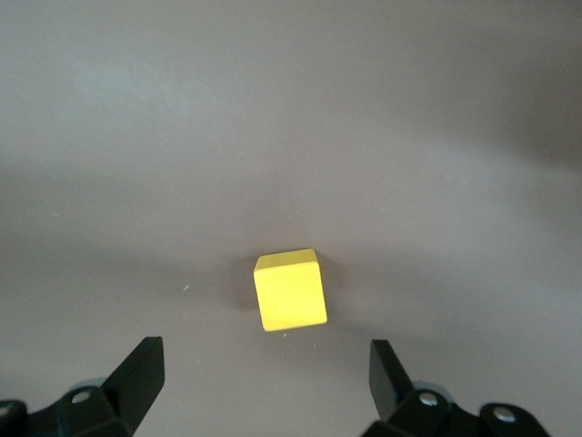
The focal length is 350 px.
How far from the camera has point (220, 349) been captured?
32.2 cm

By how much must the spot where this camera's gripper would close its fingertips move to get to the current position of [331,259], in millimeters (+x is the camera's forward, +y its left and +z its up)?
(147, -44, 25)

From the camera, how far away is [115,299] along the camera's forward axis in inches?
12.43

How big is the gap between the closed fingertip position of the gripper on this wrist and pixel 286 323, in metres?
0.11

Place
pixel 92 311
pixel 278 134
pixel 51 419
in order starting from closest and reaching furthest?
pixel 51 419, pixel 278 134, pixel 92 311

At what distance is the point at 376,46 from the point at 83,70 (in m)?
0.24

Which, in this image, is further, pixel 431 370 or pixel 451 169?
pixel 431 370

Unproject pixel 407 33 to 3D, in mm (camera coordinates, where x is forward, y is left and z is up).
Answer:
(285, -93, 152)

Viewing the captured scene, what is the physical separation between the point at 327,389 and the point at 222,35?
324mm

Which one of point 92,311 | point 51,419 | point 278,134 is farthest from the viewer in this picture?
point 92,311

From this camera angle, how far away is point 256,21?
28.4 centimetres

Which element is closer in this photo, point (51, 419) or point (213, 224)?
point (51, 419)

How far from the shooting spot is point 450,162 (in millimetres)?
299

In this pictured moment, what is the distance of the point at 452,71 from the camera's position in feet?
0.95

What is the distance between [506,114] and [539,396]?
0.859 feet

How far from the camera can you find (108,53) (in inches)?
11.32

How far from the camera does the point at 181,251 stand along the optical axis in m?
0.31

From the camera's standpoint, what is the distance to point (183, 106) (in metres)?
0.29

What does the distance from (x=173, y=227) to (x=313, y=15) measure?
21.2 centimetres

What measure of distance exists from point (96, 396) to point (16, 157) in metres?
0.28

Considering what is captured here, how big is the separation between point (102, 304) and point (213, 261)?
0.360ft

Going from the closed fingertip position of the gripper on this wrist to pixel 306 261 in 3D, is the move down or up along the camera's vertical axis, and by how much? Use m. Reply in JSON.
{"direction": "up", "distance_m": 0.028}

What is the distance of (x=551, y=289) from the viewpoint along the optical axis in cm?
31.3

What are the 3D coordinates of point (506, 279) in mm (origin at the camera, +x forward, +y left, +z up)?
(312, -190, -53)

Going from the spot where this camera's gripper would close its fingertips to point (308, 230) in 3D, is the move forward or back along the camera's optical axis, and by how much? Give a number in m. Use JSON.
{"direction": "forward", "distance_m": 0.143}

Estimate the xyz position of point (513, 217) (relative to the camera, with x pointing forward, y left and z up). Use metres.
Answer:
(0.305, -0.192, 0.002)
